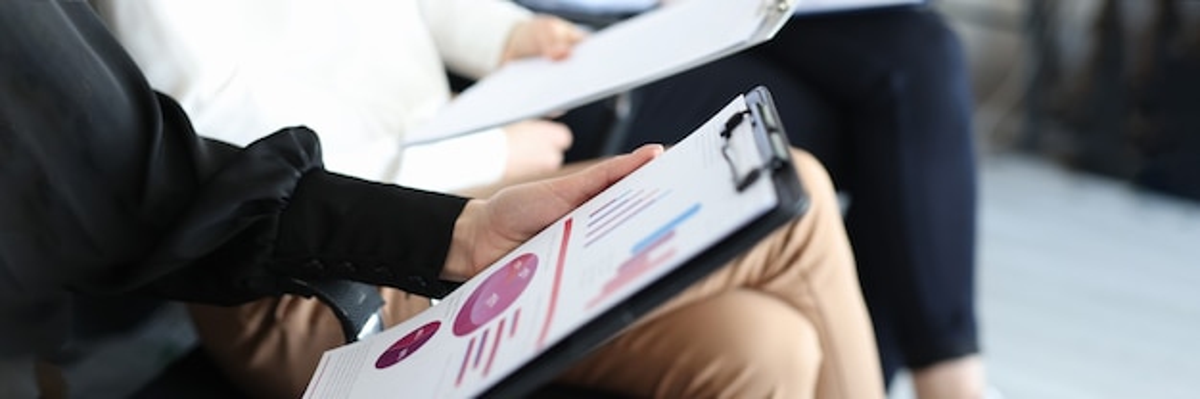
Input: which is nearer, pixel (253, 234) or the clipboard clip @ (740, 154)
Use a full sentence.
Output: Between pixel (253, 234) and the clipboard clip @ (740, 154), the one that comes first in depth is the clipboard clip @ (740, 154).
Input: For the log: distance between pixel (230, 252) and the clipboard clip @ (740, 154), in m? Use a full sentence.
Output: The segment joining pixel (230, 252) and the clipboard clip @ (740, 154) has a length of 0.595 metres.
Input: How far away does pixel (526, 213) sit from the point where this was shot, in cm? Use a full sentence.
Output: From where the picture was taken, pixel (526, 213) is about 198.4 centimetres away.
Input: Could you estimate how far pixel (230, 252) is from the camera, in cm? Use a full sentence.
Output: The z-distance from the camera to pixel (230, 252) is 207.2 centimetres.
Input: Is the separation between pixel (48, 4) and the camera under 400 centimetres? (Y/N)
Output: Y.
